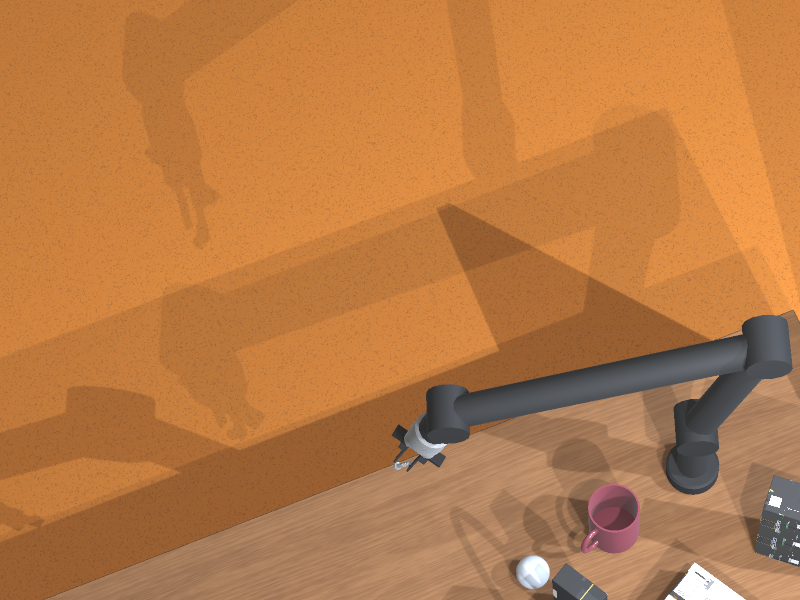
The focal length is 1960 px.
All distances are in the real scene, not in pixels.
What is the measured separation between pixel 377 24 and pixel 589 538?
1.743m

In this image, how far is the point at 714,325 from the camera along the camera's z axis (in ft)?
13.754

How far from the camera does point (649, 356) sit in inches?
118.41

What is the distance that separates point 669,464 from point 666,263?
3.175ft

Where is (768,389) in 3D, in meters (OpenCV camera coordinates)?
(0.651, 0.158, 3.459)

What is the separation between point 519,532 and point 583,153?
1.274 metres

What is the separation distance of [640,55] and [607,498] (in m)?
1.484

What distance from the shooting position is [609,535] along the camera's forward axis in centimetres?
327.5

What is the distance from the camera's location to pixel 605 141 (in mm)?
4418

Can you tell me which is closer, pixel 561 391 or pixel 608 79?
pixel 561 391

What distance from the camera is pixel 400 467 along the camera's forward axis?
11.064 ft

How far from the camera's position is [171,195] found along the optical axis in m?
4.467

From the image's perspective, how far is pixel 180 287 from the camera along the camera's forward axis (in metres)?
4.360

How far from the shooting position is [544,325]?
4231 mm

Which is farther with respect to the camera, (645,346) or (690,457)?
(645,346)

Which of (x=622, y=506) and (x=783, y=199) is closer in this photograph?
(x=622, y=506)

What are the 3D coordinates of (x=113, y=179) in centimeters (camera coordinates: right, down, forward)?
(-65.8, -27.7, 450.1)
